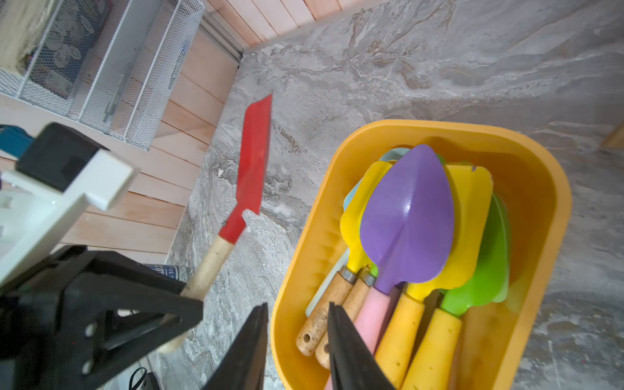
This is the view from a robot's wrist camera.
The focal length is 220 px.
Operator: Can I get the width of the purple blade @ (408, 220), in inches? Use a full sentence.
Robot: The width across the purple blade @ (408, 220) works out to 3.1 in.
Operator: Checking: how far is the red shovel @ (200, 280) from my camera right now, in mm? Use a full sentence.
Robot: The depth of the red shovel @ (200, 280) is 165 mm.
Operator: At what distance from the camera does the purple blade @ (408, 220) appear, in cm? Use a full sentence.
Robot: From where the picture was taken, the purple blade @ (408, 220) is about 17.8 cm away.
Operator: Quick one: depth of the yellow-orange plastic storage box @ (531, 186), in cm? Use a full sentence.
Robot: From where the picture was taken, the yellow-orange plastic storage box @ (531, 186) is about 14.9 cm away.
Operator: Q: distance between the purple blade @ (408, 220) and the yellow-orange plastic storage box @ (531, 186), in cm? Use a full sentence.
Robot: The distance of the purple blade @ (408, 220) from the yellow-orange plastic storage box @ (531, 186) is about 8.0 cm.
